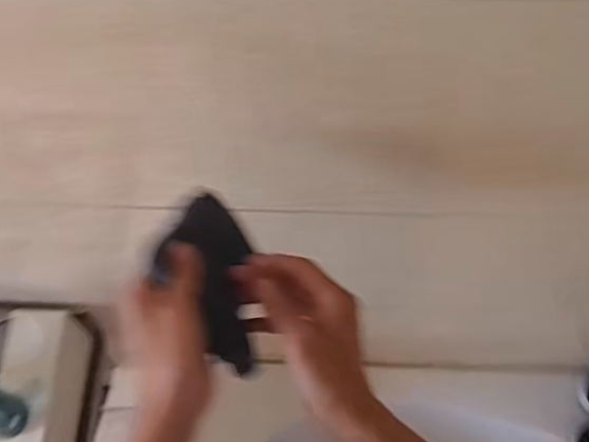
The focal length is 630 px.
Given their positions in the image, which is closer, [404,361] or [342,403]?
[342,403]

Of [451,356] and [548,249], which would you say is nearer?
[548,249]

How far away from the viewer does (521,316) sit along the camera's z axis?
142.7 centimetres

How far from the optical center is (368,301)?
1709mm

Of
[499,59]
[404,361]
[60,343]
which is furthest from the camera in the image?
[404,361]

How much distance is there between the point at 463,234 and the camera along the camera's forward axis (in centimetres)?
149.0

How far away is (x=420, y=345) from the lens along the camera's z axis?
1.653 metres

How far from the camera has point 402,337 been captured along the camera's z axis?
1.685 metres

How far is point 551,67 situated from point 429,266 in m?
0.564

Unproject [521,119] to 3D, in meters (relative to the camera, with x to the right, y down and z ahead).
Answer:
(0.473, -0.210, 1.319)

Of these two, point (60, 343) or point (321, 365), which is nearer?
point (321, 365)

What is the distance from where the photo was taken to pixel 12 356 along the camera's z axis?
0.934 meters

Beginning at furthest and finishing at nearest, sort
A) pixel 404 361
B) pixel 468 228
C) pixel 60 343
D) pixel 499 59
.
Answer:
pixel 404 361 > pixel 468 228 > pixel 499 59 > pixel 60 343

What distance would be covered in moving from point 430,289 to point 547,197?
39.8 centimetres

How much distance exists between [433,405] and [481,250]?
47.5 centimetres

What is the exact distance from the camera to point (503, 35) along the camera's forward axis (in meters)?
1.299

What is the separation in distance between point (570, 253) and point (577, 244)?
28 mm

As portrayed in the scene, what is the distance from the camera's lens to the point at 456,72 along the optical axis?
4.610 feet

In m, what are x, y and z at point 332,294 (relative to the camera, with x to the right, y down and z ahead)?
(0.028, 0.055, 0.467)

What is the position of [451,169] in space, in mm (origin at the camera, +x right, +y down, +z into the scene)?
(370, -121, 1487)

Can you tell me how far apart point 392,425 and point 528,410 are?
3.796 feet

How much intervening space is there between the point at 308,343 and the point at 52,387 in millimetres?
634

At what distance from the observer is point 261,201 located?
1.635 meters
